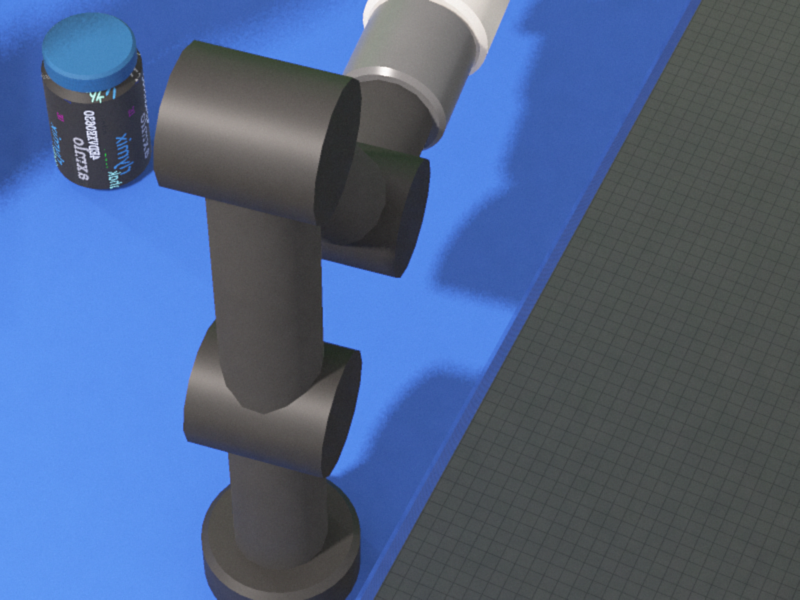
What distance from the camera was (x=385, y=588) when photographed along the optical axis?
2.10 meters

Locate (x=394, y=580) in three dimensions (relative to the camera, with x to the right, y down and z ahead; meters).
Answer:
(-0.005, 0.261, 2.109)

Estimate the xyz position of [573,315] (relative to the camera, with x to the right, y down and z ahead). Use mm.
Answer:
(176, 16, 2302)

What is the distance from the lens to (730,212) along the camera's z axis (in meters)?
2.39

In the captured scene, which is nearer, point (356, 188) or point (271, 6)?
point (356, 188)

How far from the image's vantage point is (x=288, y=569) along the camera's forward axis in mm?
1231

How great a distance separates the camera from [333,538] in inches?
48.94

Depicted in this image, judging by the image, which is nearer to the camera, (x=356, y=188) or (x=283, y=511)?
(x=356, y=188)

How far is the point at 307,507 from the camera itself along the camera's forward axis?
1.19m

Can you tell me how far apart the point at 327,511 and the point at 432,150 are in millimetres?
306

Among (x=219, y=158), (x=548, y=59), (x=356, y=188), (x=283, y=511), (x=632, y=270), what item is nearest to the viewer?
(x=219, y=158)

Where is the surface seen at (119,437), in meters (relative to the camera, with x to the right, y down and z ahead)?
(-0.164, 0.080, 1.324)

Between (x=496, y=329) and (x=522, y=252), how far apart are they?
0.06m

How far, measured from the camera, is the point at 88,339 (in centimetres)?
136.8

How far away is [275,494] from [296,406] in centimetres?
8.0

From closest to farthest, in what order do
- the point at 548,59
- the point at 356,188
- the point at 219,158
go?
the point at 219,158, the point at 356,188, the point at 548,59

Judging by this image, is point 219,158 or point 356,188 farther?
point 356,188

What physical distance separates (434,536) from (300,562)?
3.006 ft

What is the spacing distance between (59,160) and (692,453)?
947 millimetres

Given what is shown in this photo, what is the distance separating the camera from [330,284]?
4.581 ft

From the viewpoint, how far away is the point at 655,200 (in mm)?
2398

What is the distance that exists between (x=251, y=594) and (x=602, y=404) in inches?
41.37

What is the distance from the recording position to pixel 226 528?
124.6 centimetres
